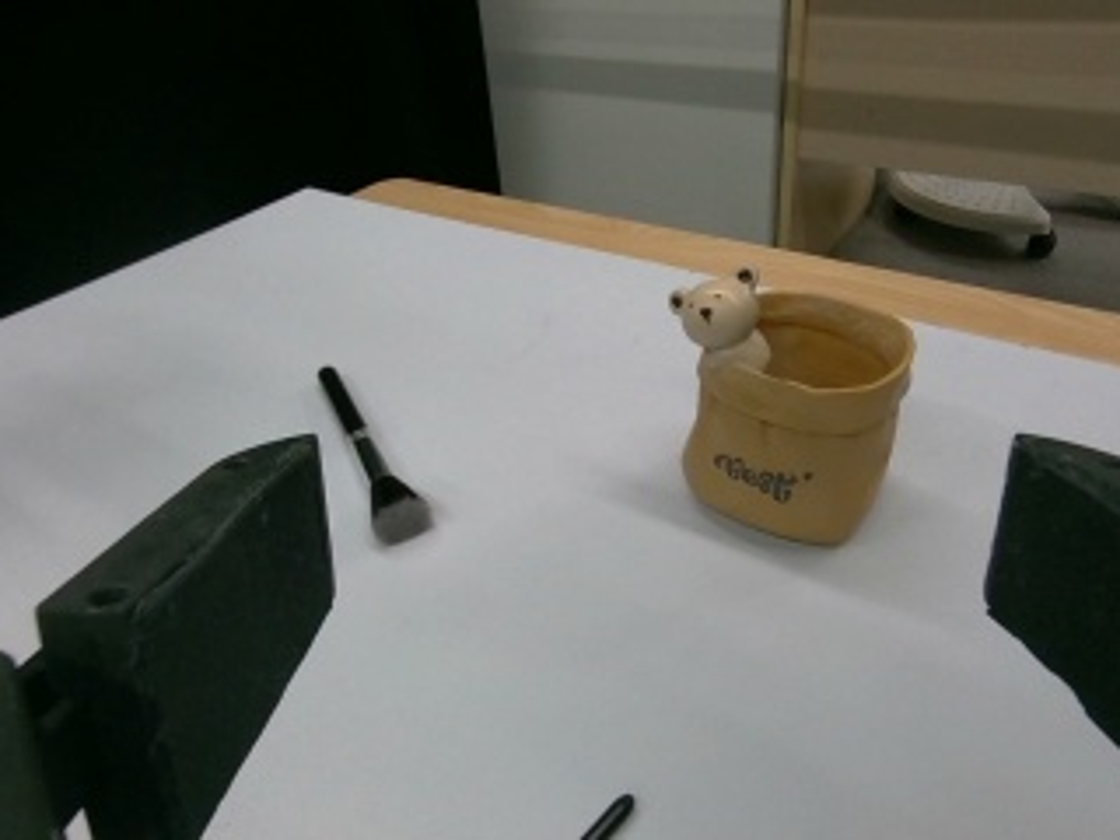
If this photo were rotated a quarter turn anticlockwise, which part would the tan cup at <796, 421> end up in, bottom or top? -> Top
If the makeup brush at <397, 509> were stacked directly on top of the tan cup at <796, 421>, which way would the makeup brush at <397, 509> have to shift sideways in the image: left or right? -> Right
